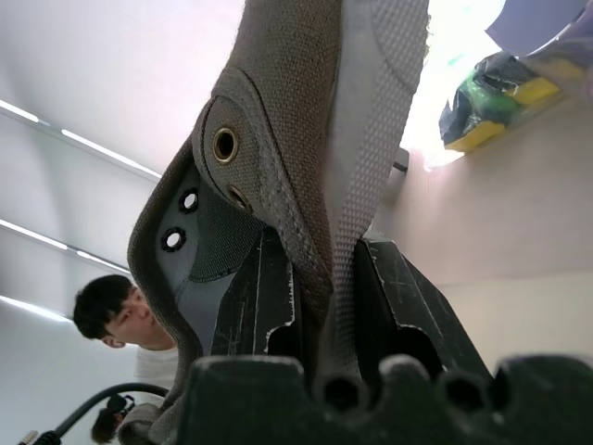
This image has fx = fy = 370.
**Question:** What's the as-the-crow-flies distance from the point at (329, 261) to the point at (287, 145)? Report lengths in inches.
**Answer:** 1.0 inches

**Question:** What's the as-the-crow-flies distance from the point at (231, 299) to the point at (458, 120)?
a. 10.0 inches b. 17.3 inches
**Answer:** b.

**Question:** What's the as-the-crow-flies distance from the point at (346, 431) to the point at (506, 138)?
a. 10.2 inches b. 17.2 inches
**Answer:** b.

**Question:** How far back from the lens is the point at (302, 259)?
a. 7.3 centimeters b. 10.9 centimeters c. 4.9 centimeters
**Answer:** a.

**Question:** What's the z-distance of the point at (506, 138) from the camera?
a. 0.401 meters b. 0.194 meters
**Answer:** a.

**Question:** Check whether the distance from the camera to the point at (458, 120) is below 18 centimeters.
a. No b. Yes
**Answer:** a.

